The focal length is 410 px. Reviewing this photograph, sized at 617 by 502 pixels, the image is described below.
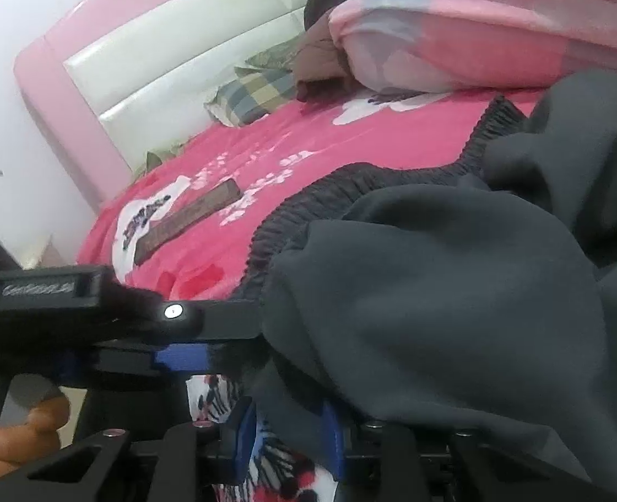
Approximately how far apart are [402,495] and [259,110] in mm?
892

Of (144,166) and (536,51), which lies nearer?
(536,51)

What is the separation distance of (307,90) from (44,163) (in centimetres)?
72.5

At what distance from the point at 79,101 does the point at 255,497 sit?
3.372ft

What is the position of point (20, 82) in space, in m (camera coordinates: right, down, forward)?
(-0.728, -0.468, 0.807)

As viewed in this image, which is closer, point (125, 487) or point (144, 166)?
point (125, 487)

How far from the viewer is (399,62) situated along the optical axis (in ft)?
1.706

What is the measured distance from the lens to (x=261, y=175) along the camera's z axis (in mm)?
525

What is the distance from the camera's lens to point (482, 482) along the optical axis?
0.201 feet

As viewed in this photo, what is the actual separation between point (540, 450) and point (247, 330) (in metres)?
0.110

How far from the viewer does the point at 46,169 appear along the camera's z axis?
36.25 inches

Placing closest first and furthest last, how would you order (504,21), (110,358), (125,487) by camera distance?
(125,487)
(110,358)
(504,21)

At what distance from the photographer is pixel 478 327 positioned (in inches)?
4.00

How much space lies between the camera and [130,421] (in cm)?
26.7

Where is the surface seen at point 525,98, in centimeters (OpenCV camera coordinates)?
(24.5, -18.0, 39.8)

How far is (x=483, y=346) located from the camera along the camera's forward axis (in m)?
0.100

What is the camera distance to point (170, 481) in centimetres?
6.3

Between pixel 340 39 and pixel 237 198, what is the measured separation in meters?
0.355

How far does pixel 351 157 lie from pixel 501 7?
245 millimetres

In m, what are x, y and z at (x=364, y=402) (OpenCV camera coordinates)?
(0.014, 0.037, 0.095)

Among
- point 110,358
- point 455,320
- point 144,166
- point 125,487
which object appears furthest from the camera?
point 144,166

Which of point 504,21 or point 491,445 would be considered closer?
point 491,445

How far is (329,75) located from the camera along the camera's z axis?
65.6cm
